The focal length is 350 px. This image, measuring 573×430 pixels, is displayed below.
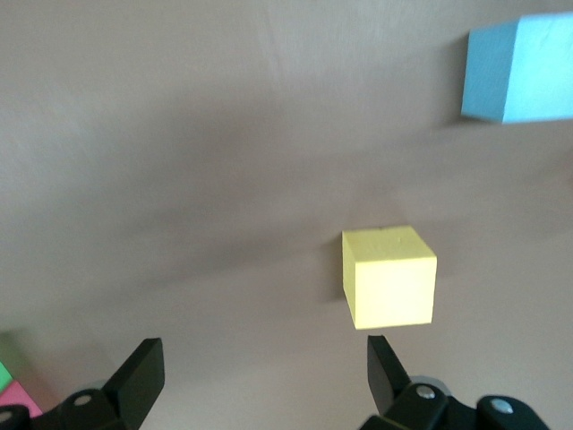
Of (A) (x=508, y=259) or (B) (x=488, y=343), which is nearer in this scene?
(A) (x=508, y=259)

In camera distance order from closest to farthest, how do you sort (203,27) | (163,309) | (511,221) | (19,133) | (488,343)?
(203,27) → (19,133) → (511,221) → (163,309) → (488,343)

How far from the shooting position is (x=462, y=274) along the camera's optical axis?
33.3 cm

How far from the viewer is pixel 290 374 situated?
37.5cm

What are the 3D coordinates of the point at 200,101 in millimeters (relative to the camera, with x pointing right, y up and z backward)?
(-68, 89, -269)

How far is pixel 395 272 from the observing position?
264 millimetres

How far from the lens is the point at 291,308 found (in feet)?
1.125

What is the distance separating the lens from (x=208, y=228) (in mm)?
309

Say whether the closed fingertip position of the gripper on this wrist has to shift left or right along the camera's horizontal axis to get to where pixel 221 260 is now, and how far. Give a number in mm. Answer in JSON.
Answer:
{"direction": "left", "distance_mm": 51}

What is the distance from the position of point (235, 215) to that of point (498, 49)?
22.6cm

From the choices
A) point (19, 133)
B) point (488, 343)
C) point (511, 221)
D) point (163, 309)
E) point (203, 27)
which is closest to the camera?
point (203, 27)

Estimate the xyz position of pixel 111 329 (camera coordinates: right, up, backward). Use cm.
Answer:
(-17.9, -11.4, -34.8)

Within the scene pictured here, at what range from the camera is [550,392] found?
1.290 ft

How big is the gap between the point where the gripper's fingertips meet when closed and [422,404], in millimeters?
82

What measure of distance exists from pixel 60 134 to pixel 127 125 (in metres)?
0.056

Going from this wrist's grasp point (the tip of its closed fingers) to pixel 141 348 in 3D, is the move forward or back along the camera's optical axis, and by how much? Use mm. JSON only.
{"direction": "back", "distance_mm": 27}

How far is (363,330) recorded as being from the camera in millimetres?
355

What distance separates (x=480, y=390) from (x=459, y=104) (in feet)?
1.050

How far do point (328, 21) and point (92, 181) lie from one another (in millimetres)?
228

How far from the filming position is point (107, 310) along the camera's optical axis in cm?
33.9

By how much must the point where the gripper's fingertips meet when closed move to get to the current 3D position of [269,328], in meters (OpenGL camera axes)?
(-0.008, -0.054, -0.187)

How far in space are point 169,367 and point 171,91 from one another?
28.0 centimetres

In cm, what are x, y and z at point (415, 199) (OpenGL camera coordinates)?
(11.2, 1.5, -30.3)

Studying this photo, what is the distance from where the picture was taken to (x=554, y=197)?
0.304 m

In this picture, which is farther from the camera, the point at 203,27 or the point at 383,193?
the point at 383,193

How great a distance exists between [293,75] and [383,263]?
0.520 ft

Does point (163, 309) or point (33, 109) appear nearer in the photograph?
point (33, 109)
